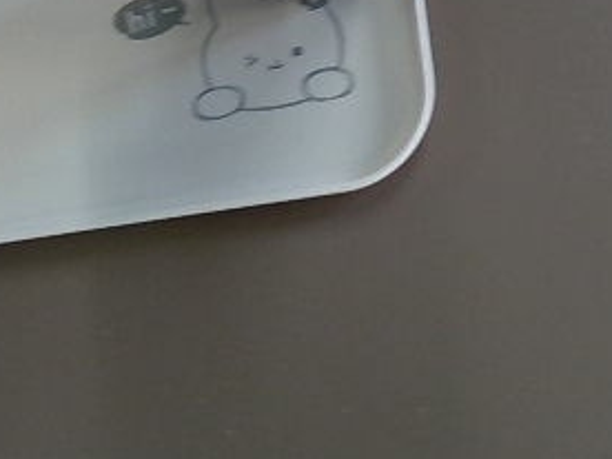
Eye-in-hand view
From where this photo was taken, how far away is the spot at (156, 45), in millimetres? It's about 385 millimetres away.
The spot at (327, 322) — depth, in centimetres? The camera is 36.1 centimetres from the spot at (327, 322).
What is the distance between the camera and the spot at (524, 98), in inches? Estimated at 13.9 inches.
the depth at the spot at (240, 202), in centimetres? Approximately 36.3 centimetres.
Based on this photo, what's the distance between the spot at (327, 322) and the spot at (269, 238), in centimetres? Approximately 3.7 centimetres.
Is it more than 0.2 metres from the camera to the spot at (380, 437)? Yes
